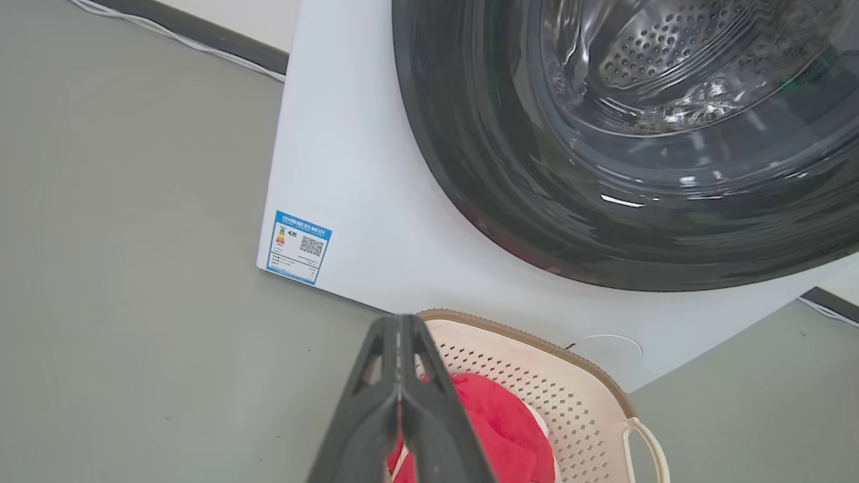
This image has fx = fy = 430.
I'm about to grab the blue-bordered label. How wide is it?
Maybe 0.068 m.

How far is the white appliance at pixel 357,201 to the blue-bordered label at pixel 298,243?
The distance is about 0.107 m.

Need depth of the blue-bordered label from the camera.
Estimated at 0.545 m.

